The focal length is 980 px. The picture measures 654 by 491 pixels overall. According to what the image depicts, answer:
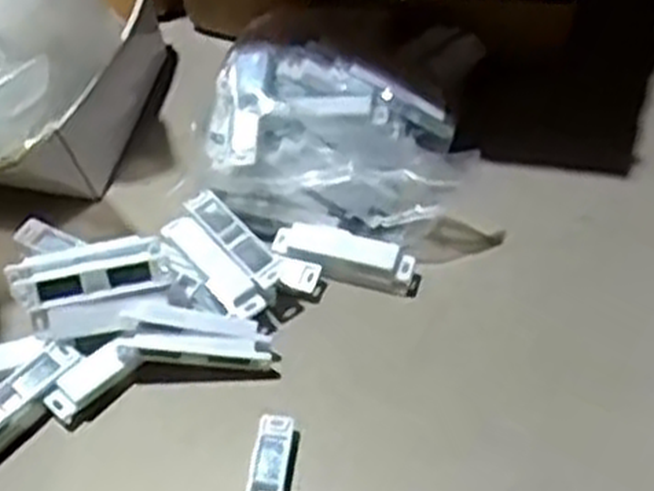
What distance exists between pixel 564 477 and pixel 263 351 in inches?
7.52

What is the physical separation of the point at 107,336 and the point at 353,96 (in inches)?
8.75

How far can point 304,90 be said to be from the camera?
657mm

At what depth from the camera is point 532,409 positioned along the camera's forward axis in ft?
1.900

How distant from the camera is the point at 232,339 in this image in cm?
59.5

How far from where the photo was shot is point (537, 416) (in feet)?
1.887

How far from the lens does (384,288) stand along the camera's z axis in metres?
0.633

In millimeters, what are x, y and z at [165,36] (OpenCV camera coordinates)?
(-129, -167, 792)

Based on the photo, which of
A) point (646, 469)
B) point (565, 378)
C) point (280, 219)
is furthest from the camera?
point (280, 219)

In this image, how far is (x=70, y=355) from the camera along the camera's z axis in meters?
0.595

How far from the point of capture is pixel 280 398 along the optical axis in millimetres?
599

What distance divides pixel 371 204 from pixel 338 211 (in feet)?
0.076

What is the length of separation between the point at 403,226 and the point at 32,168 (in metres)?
0.251

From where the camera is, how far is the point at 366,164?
0.637 m

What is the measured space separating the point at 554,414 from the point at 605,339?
6.7cm

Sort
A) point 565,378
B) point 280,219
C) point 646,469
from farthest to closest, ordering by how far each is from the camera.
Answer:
point 280,219 > point 565,378 > point 646,469

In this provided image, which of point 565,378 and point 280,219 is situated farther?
point 280,219

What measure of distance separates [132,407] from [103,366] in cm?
3.1

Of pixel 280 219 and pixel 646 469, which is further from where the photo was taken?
pixel 280 219

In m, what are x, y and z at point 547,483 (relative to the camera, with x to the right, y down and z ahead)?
(0.125, 0.135, 0.551)

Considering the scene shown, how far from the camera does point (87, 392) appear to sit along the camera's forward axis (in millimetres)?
590

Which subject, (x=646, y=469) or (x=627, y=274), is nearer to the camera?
(x=646, y=469)

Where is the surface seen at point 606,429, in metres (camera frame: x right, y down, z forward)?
(0.161, 0.106, 0.561)
